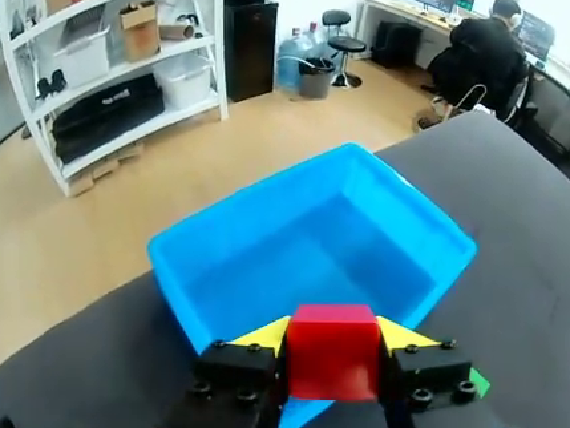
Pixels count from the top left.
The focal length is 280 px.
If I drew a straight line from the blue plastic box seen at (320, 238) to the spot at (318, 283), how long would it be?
52 mm

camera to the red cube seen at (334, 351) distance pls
90 mm

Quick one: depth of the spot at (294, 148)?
1500 mm

